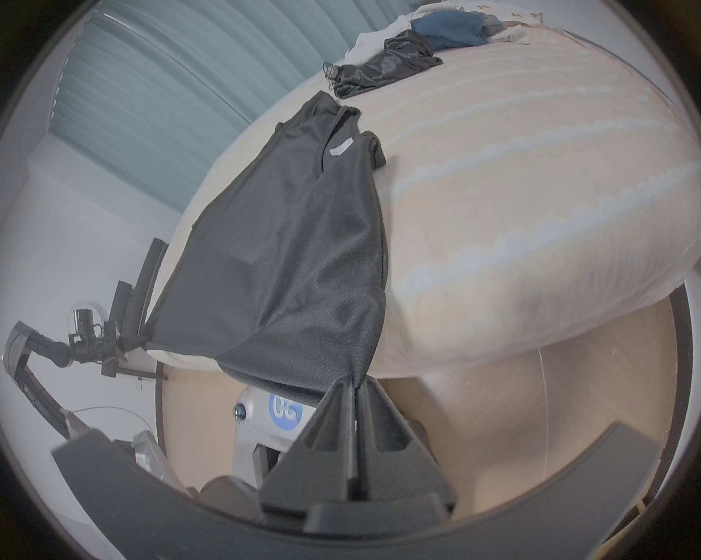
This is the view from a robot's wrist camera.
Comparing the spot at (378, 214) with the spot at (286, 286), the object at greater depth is the spot at (286, 286).
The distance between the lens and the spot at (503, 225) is 9 cm.
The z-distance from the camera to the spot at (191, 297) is 29 cm.
